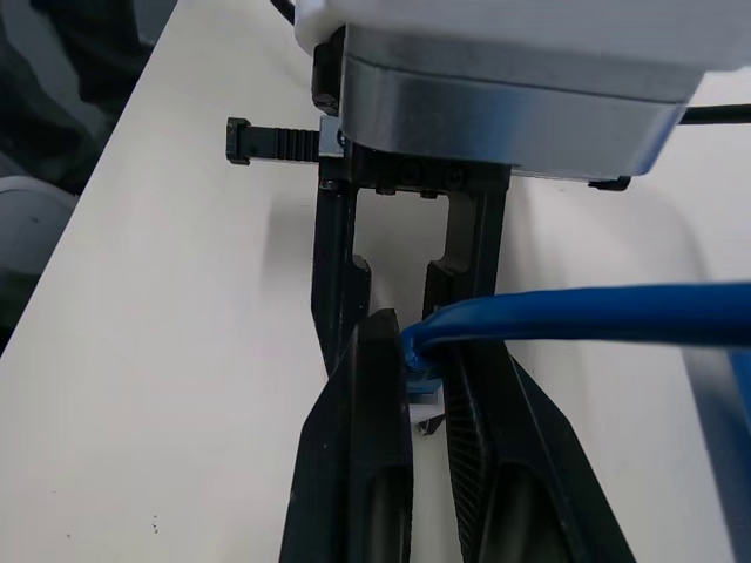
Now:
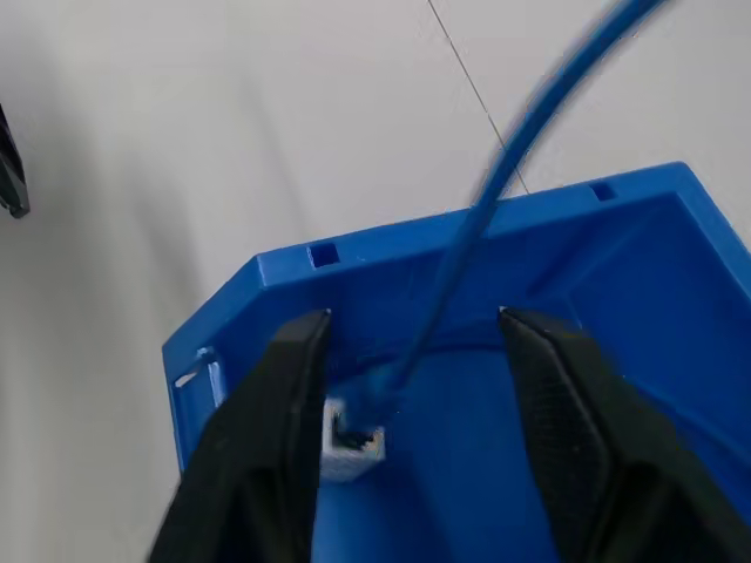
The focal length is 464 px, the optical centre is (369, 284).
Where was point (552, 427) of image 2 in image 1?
on the gripper
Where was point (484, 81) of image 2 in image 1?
out of view
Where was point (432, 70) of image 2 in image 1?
out of view
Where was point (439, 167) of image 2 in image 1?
out of view
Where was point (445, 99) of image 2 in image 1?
out of view
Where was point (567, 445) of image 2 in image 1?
on the gripper
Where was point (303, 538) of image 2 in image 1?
on the gripper
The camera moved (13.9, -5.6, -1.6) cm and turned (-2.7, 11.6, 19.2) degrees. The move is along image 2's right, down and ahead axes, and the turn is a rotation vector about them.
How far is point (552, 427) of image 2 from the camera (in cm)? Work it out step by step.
Match in image 1: it moves with the camera, so can't triangulate
Depth by eye ≈ 7.5 cm
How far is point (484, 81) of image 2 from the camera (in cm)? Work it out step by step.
Match in image 1: out of view, so can't triangulate
Depth by eye ≈ 28.5 cm
